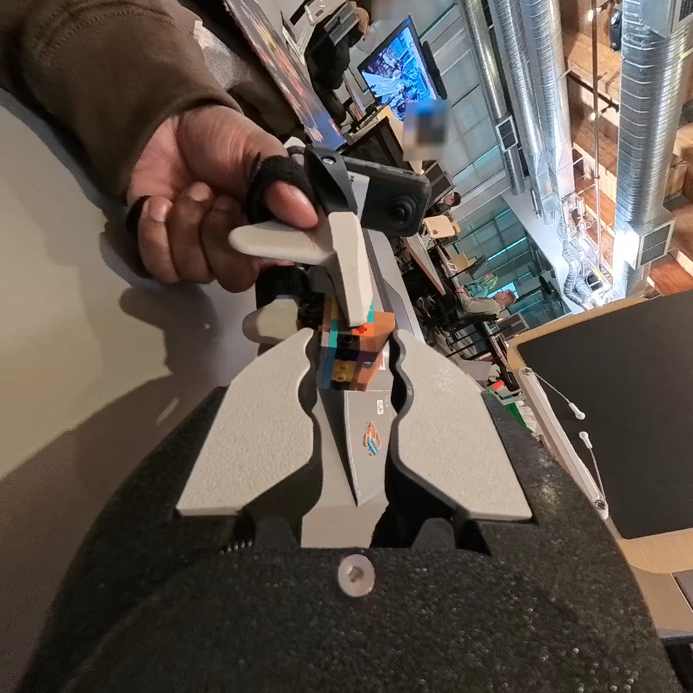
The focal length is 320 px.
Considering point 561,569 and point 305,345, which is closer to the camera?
point 561,569

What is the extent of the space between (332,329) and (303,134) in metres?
0.44

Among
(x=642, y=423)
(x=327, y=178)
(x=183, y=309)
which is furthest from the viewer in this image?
(x=642, y=423)

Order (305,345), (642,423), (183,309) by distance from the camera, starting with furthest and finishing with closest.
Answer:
(642,423), (183,309), (305,345)

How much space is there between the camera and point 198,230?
181 millimetres

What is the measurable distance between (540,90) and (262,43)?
5601 mm

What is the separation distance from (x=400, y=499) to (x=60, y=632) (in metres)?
0.06

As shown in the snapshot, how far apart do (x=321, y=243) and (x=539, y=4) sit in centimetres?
549.1

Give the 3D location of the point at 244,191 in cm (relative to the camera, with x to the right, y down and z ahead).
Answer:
(-5.7, -8.7, 18.2)

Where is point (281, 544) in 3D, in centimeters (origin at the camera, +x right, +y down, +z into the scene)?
(-1.2, 3.5, 5.6)

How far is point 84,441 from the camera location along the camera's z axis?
14.0 cm

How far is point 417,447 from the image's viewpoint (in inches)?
2.98

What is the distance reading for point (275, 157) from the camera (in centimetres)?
15.0

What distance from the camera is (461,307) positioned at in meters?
4.03

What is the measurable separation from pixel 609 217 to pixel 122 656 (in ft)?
20.56

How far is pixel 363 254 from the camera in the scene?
144mm

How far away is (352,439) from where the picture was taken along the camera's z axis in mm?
283

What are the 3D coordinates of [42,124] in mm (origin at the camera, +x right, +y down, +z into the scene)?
(-183, -134, 200)

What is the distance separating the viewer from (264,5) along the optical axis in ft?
5.83

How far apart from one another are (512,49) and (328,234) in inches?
238.33

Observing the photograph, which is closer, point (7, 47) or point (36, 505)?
point (36, 505)

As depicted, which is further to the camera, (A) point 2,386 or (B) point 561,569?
(A) point 2,386

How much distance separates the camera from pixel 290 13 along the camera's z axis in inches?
155.17
